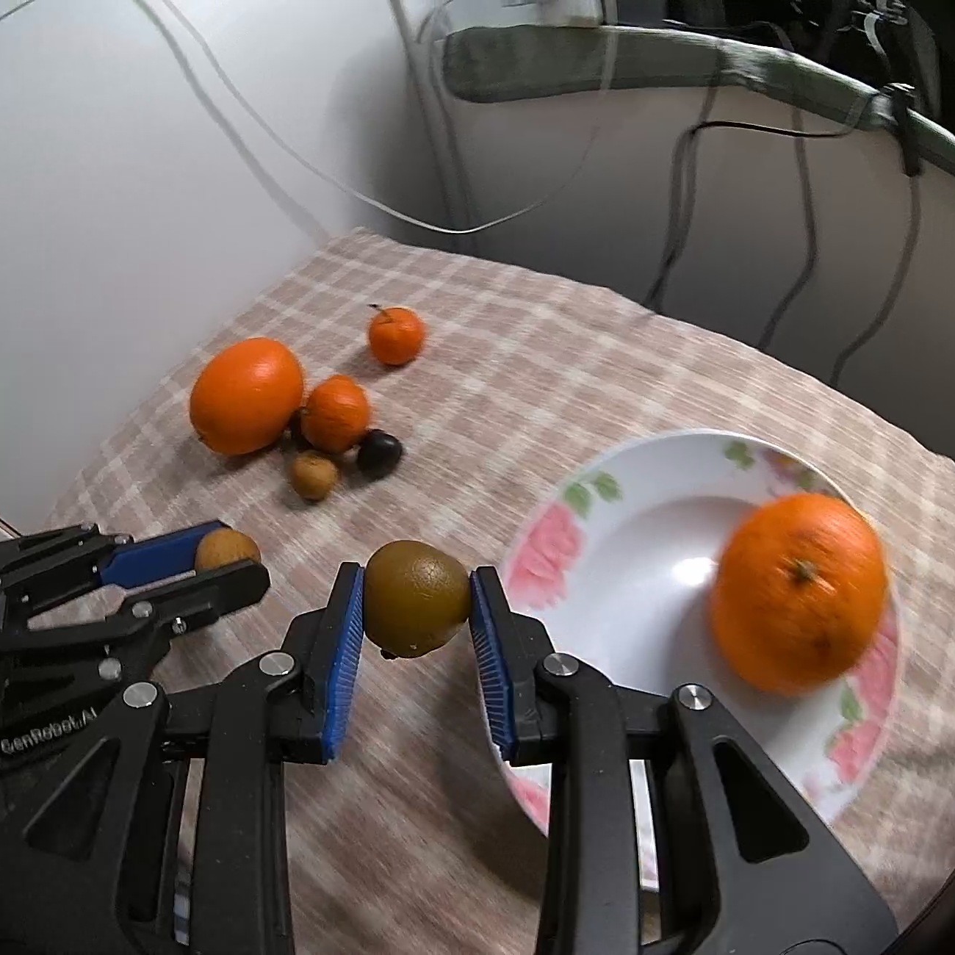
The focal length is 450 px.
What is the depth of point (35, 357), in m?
0.271
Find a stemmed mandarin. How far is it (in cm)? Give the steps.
Position in the image: (394, 334)
Opposite edges: (366, 336), (425, 338)
Span in pixels = √((425 - 366)² + (338 - 336)²) = 59 px
True span ≈ 3.9 cm
Depth = focal length · true span / span in pixels = 450 · 3.9 / 59 = 29.7 cm
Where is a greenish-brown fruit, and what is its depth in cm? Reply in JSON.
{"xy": [417, 596], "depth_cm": 11.2}
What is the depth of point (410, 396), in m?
0.289
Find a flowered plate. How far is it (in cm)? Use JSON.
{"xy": [652, 530], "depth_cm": 17.3}
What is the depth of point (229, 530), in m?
0.184
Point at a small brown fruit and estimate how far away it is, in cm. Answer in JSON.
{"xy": [314, 474], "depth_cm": 24.4}
